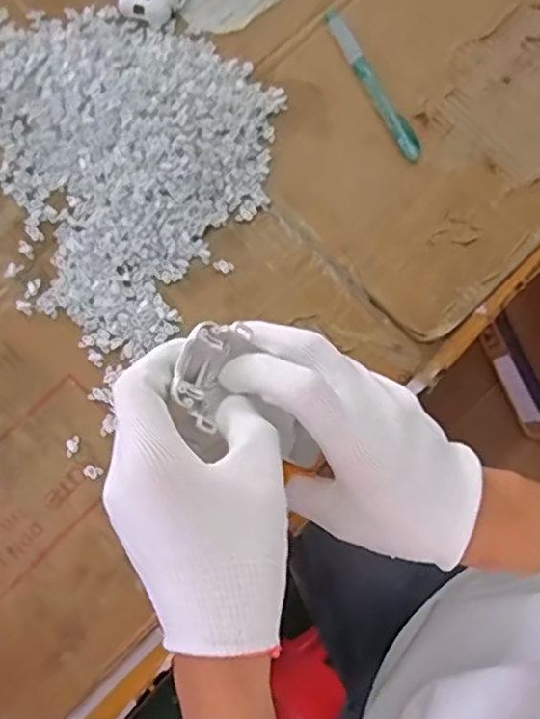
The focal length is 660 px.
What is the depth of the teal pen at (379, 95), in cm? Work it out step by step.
Edges: (327, 10), (418, 160)
Actual size parallel to the image plane ≈ 12.6 cm
Size in the image = √((418 − 327)² + (160 − 10)²) = 175 px
Distance = focal length × actual size ÷ size in the image = 660 × 12.6 ÷ 175 = 47.5 cm
